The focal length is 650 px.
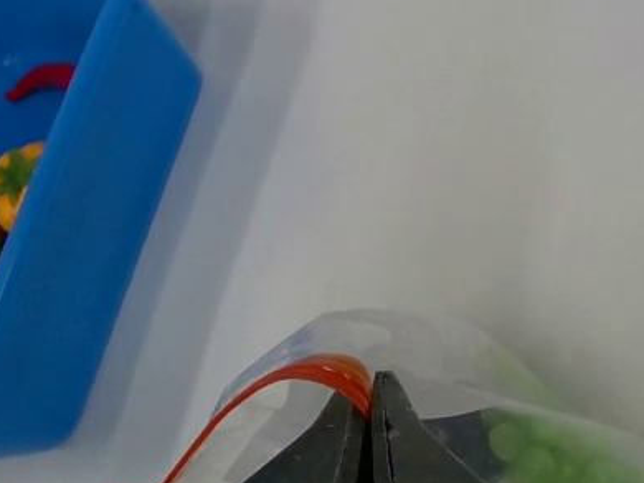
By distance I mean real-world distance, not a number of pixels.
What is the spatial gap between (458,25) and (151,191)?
0.27m

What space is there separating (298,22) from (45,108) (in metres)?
0.26

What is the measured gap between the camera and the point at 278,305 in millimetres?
465

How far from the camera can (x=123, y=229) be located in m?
0.51

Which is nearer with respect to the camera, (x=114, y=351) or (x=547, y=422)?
(x=547, y=422)

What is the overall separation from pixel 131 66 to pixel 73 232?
0.399 feet

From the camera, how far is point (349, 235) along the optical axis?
0.46 m

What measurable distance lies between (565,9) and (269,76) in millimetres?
232

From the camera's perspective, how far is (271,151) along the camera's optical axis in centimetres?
51.4

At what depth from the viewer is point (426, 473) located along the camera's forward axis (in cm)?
8.6

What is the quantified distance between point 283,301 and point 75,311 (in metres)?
0.15

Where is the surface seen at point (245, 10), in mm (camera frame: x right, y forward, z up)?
(-64, 577, 195)

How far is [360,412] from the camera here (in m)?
0.11

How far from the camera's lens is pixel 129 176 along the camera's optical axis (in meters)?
0.50

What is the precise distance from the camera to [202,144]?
546mm

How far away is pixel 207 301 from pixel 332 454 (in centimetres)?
40.8

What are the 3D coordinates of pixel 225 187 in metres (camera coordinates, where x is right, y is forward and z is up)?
(-0.074, 0.522, 0.041)

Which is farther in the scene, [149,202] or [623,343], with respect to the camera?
[149,202]

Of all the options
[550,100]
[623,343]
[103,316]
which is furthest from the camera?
[103,316]

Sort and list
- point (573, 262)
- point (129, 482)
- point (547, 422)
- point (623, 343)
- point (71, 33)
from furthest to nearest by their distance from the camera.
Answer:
point (71, 33), point (129, 482), point (573, 262), point (623, 343), point (547, 422)

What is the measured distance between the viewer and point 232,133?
0.54 meters

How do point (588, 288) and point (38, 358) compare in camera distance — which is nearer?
point (588, 288)

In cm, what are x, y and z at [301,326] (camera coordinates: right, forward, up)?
(-1.4, 45.1, -6.0)
